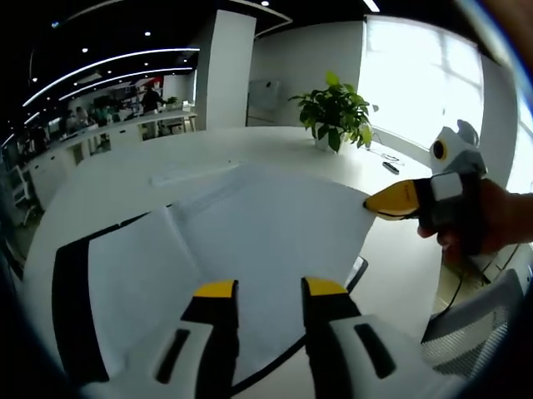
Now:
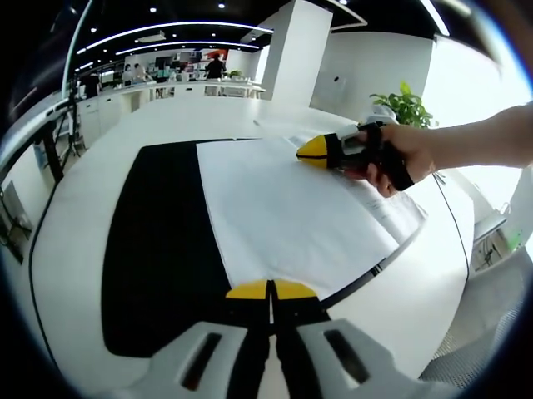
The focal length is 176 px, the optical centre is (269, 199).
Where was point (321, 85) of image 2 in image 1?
[256, 93]
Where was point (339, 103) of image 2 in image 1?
[275, 109]
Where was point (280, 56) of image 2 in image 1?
[207, 75]
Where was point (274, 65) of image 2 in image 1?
[203, 85]
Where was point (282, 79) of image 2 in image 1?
[213, 98]
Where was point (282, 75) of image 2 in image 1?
[213, 94]
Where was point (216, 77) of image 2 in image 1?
[152, 109]
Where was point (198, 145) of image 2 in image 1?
[90, 243]
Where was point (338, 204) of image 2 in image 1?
hidden
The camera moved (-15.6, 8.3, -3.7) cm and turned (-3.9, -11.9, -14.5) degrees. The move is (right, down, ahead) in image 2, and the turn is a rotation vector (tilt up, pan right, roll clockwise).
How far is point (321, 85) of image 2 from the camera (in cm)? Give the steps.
Same point in image 1: (256, 93)
Lens distortion: too large to triangulate
Estimated depth ≈ 295.6 cm
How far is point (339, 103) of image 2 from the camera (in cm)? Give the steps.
Same point in image 1: (275, 109)
Lens distortion: too large to triangulate
Estimated depth ≈ 271.9 cm
